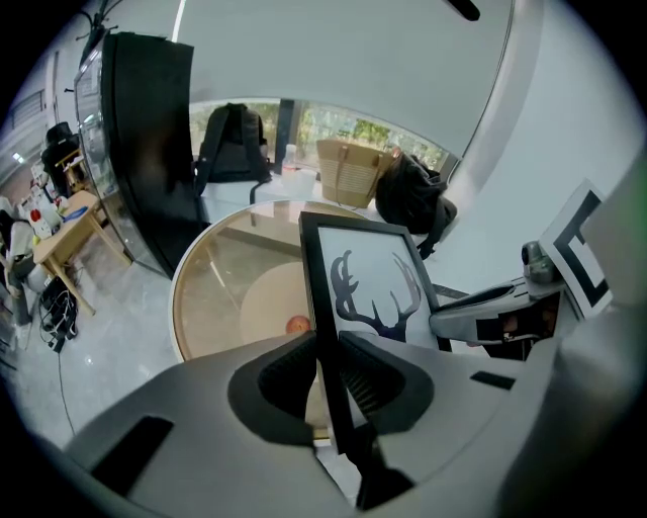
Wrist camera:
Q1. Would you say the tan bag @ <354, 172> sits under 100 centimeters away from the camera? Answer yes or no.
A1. Yes.

